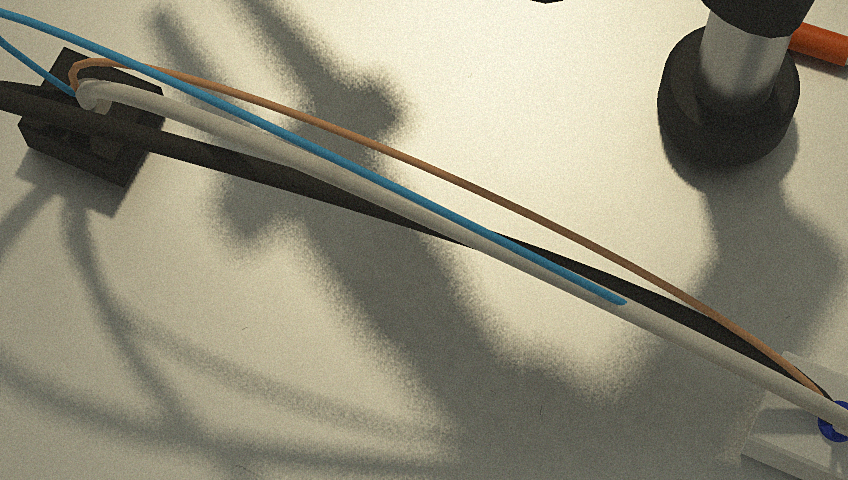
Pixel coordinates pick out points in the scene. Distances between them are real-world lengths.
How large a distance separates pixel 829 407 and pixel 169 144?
324 mm

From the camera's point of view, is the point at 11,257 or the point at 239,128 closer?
the point at 239,128

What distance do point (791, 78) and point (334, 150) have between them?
25.1 cm

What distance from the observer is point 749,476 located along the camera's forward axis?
95.5 centimetres

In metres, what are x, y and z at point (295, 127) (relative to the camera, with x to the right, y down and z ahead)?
(-0.071, -0.062, 1.031)

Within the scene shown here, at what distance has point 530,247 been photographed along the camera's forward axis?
2.883 ft

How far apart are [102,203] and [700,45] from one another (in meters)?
0.333

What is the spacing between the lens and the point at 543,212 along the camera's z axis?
3.315 ft

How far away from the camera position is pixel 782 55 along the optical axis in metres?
0.946

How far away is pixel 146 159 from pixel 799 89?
1.175 ft

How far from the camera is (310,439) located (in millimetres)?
964

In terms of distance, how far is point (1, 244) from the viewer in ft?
3.301

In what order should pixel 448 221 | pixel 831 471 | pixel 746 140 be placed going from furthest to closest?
pixel 746 140 → pixel 831 471 → pixel 448 221

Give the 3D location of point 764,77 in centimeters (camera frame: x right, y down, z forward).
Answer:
(17.5, -8.4, 95.6)

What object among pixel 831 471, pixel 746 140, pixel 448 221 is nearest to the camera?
pixel 448 221

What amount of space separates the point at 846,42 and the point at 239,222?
349 mm

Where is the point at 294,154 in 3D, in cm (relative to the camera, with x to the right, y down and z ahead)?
(-5.8, -3.8, 83.3)

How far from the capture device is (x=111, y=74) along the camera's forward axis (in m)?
1.008

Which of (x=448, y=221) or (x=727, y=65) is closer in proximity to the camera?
(x=448, y=221)

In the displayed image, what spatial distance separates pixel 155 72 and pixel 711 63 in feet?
1.055

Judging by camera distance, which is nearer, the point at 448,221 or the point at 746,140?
the point at 448,221

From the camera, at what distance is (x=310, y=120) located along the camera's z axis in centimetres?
87.4

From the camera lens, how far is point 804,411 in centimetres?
93.6
